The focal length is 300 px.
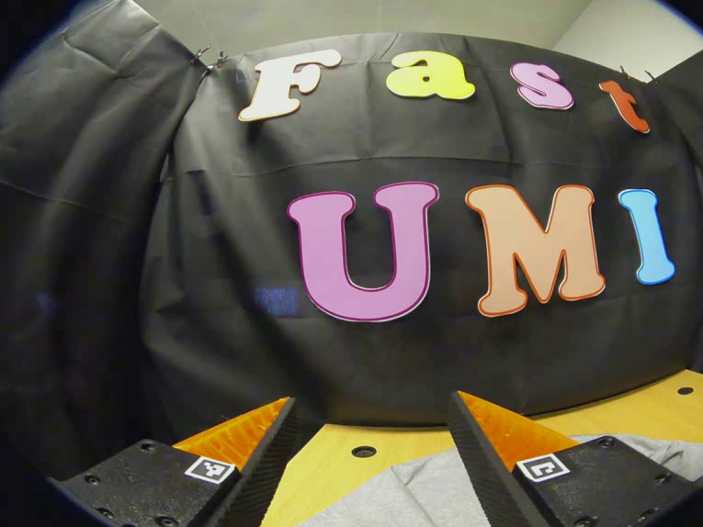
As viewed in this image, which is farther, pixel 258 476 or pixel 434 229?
pixel 434 229

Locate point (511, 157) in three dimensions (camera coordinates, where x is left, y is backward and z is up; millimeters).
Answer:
(-370, -577, 288)

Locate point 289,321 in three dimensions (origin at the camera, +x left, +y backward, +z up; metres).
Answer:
(0.137, -0.626, -0.145)

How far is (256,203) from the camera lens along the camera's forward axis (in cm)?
65.1

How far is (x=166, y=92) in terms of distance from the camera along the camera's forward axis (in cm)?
58.0

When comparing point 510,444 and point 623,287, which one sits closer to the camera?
point 510,444

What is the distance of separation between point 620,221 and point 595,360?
0.399m

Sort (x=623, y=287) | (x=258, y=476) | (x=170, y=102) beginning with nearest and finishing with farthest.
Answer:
1. (x=258, y=476)
2. (x=623, y=287)
3. (x=170, y=102)

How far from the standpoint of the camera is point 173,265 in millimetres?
624

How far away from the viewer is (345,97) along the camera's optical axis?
0.659 meters

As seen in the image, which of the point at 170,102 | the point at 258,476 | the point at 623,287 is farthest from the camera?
the point at 170,102

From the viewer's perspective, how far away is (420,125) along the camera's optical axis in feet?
2.006

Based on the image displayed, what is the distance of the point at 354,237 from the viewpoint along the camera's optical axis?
2.007 feet

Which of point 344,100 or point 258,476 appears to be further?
point 344,100

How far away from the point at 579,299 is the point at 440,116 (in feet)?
1.944

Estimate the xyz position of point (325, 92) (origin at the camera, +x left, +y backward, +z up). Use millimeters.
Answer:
(80, -671, 525)

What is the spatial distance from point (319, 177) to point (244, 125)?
30.8 centimetres

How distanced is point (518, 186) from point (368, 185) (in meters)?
0.343

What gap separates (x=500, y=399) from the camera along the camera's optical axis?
542mm

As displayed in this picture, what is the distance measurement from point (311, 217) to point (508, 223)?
42.5 cm

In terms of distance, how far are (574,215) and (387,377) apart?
605mm

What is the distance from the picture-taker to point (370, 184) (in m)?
0.613

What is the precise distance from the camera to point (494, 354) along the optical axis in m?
0.562
